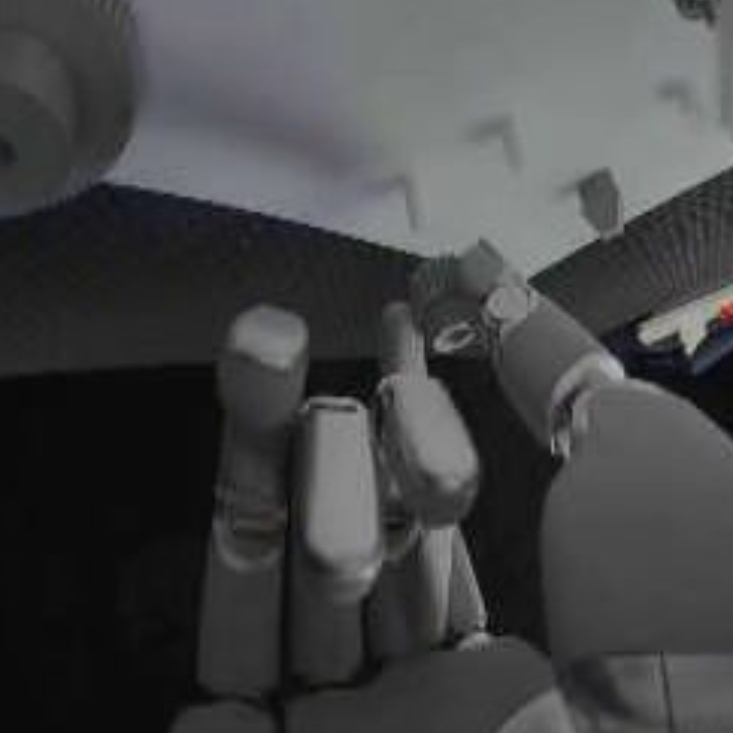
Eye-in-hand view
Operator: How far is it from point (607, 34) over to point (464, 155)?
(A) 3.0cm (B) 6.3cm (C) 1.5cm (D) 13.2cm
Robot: (B) 6.3cm
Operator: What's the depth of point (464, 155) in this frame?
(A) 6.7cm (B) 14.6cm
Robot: (B) 14.6cm
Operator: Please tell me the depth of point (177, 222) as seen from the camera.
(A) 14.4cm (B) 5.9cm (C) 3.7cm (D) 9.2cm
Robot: (A) 14.4cm
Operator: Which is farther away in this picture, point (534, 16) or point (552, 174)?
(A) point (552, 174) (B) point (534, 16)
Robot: (A) point (552, 174)
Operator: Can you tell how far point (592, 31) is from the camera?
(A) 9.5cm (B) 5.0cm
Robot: (A) 9.5cm
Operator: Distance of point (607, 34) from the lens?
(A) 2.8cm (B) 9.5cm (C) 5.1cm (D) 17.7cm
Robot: (B) 9.5cm
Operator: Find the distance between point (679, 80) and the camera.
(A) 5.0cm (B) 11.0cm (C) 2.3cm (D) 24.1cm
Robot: (B) 11.0cm
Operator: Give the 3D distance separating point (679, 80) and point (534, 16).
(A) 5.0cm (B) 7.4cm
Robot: (B) 7.4cm
